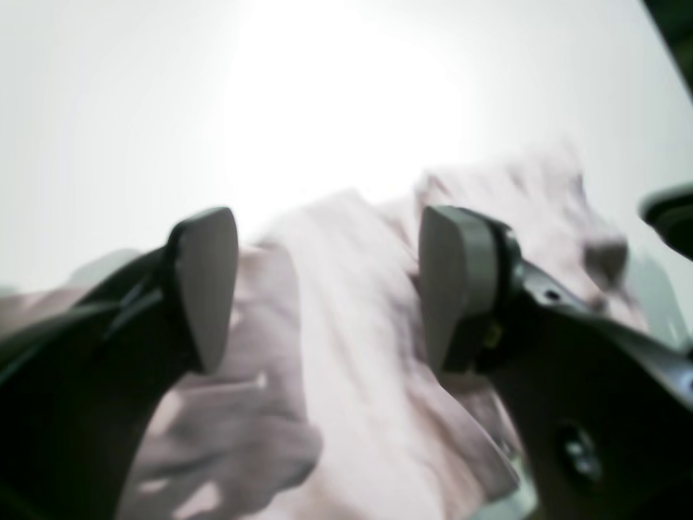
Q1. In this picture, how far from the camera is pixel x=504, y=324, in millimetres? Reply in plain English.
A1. The camera is separated from pixel x=504, y=324 by 80 mm.

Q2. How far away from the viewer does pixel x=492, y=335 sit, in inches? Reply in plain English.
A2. The z-distance from the camera to pixel x=492, y=335 is 3.2 in.

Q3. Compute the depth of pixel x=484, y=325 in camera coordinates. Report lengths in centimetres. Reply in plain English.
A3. Measured from the camera, pixel x=484, y=325 is 7.9 cm away.

